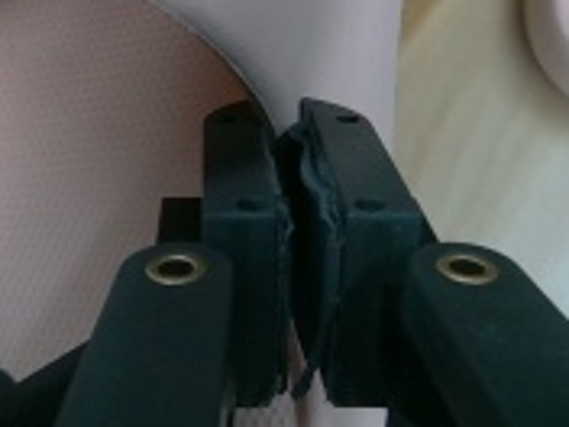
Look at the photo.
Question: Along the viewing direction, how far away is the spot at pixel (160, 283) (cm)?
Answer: 7.6 cm

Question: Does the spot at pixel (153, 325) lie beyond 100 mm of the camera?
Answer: no

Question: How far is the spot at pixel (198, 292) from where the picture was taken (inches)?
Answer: 3.0 in

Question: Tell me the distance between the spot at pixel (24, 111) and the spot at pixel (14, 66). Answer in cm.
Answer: 1.2 cm

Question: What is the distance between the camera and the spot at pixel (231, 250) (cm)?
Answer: 8.7 cm

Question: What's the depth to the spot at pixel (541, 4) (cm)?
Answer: 34.7 cm

